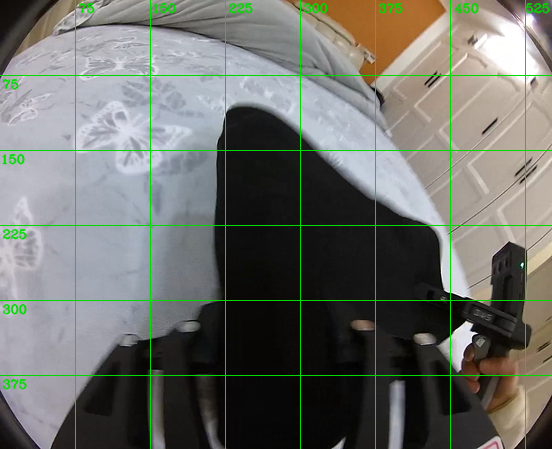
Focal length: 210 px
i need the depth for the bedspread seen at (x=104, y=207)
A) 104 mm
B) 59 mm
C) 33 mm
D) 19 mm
A)
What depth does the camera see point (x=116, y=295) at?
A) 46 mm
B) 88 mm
B)
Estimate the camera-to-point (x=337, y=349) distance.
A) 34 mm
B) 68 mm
B)
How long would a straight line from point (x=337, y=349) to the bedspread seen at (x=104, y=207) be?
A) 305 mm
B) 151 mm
B)
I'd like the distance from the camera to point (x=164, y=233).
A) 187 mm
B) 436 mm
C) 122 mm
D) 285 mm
C)
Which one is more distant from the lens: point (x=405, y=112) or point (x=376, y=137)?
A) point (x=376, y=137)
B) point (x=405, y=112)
B)
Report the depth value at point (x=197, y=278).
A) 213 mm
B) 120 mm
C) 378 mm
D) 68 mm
B)
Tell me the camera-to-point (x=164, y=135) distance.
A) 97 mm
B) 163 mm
B)
